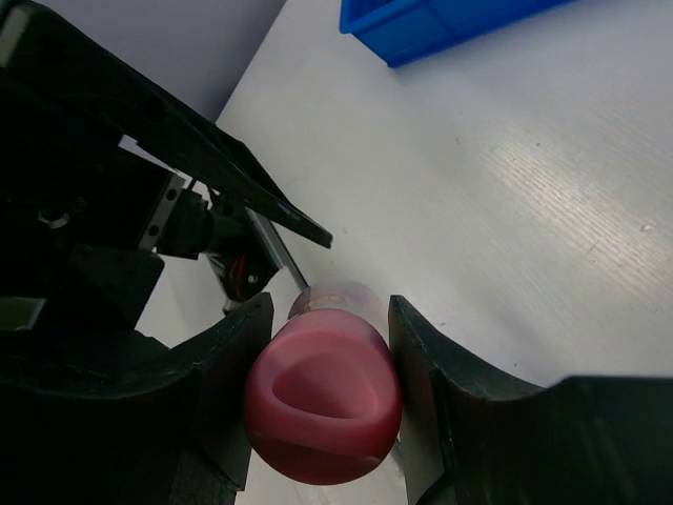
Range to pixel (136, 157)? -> 19.3 cm.
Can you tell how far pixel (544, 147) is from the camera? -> 34.9 cm.
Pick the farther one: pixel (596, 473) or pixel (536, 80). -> Pixel (536, 80).
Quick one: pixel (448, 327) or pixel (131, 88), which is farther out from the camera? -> Pixel (448, 327).
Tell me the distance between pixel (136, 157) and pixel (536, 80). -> 33.5 cm.
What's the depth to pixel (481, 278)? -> 36.7 cm.
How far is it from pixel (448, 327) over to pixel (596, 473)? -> 36.2 cm.
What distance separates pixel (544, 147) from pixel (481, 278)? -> 12.4 cm.
